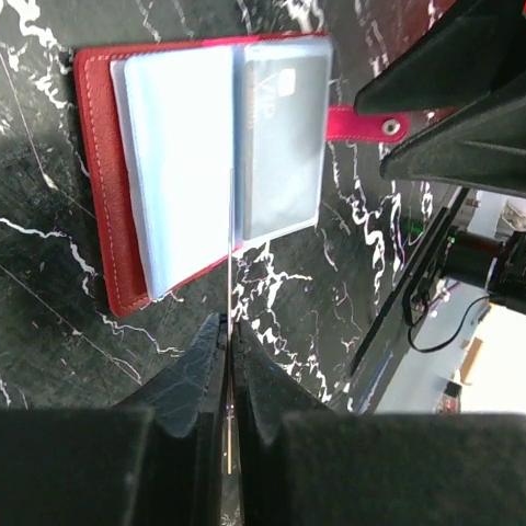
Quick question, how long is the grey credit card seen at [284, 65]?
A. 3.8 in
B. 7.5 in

A.

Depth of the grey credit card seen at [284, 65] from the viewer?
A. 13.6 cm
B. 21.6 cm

B.

